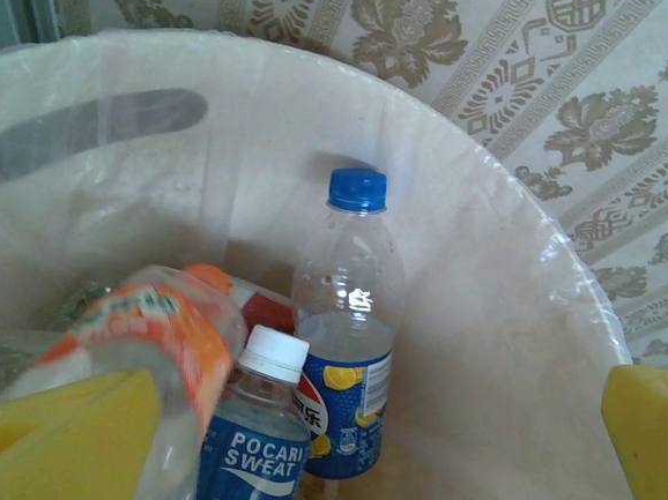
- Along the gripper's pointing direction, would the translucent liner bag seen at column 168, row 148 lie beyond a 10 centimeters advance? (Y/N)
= Y
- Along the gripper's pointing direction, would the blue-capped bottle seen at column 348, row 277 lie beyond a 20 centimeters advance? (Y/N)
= N
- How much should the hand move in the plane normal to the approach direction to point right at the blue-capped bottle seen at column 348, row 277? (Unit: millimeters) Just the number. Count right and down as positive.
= [-14, 57]
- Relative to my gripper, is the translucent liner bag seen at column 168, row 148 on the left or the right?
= left
